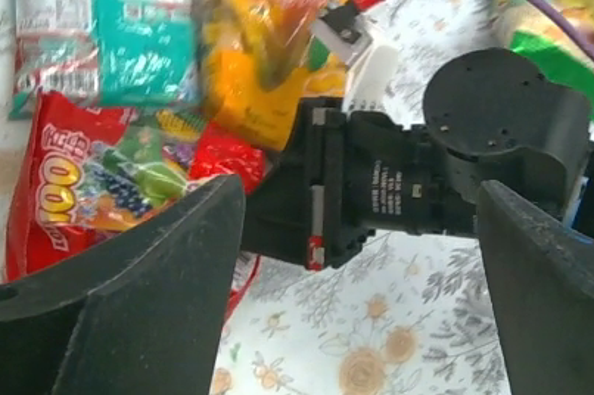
Question: Which side of the image, left or right, is nearer to the red bag at column 103, row 167?
Answer: left

Question: Would you need to subtract from the red bag at column 103, row 167's x-coordinate to reach the centre's x?
Answer: no

